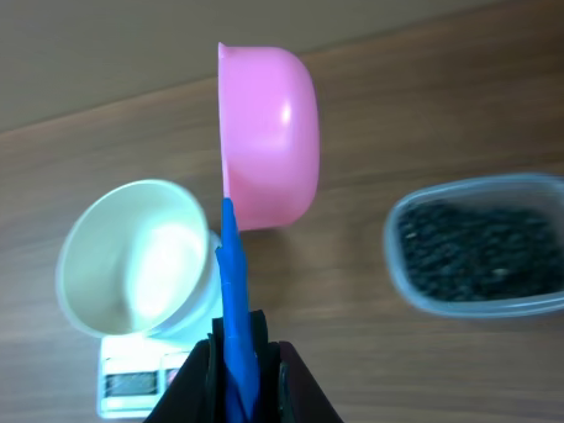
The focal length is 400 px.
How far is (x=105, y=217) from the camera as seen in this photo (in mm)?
435

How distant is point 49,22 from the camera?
1.679 ft

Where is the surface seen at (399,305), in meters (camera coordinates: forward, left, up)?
(0.415, -0.117, -0.095)

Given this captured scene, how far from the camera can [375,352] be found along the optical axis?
0.401 m

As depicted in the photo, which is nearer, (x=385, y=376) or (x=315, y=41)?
(x=385, y=376)

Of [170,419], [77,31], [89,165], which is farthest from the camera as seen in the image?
[89,165]

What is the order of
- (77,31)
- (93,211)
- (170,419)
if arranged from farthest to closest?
1. (77,31)
2. (93,211)
3. (170,419)

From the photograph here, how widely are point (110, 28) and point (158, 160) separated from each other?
190 mm

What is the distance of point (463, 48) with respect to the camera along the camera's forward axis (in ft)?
1.756

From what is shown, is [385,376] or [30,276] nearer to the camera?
[385,376]

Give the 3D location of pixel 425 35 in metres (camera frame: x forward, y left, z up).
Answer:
(0.560, -0.192, 0.239)

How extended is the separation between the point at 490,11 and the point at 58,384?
2.375 ft

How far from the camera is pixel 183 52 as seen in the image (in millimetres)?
577

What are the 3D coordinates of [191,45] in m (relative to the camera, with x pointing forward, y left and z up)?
(0.568, 0.131, 0.240)

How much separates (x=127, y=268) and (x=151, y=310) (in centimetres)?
6.0

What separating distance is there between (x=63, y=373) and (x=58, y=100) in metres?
0.434

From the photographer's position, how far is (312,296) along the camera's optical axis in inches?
17.21

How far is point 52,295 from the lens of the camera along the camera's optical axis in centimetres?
50.8

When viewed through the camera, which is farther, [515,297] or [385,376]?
[385,376]

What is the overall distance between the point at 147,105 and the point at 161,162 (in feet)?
0.399

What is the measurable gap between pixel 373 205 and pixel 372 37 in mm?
265

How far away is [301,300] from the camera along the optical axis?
0.438 metres

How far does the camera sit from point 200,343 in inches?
3.40
